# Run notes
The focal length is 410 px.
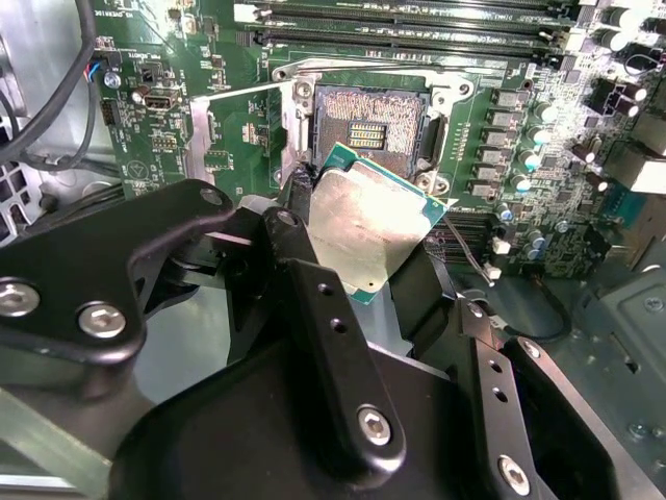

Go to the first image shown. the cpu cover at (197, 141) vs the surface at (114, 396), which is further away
The cpu cover at (197, 141).

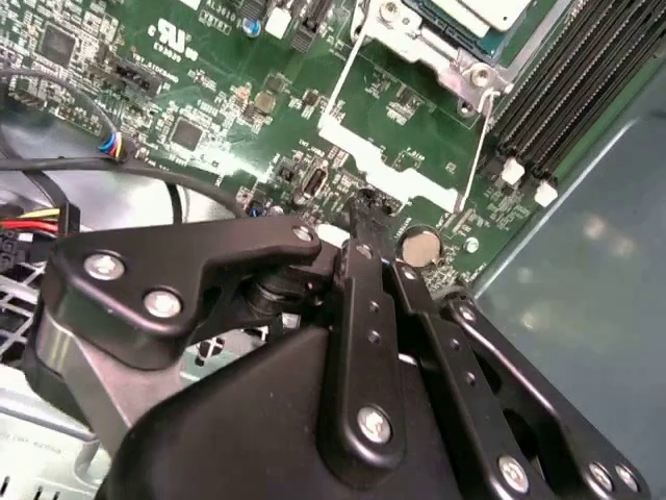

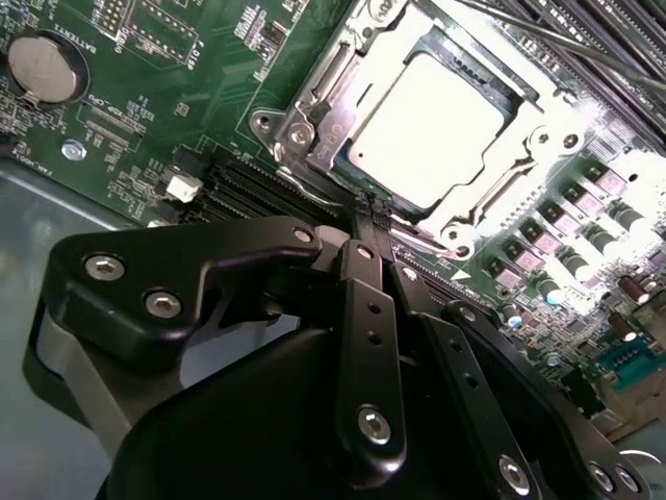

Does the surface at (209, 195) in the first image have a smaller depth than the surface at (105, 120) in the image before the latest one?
Yep.

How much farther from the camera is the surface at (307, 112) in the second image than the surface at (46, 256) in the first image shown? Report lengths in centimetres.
10.9 centimeters.

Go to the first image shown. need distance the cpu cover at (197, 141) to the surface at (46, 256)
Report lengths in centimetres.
~17.3 centimeters.

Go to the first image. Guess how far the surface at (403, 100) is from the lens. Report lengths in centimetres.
~21.2 centimeters.

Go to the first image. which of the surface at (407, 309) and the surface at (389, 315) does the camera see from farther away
The surface at (389, 315).

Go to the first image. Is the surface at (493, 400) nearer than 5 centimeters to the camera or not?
Nope.

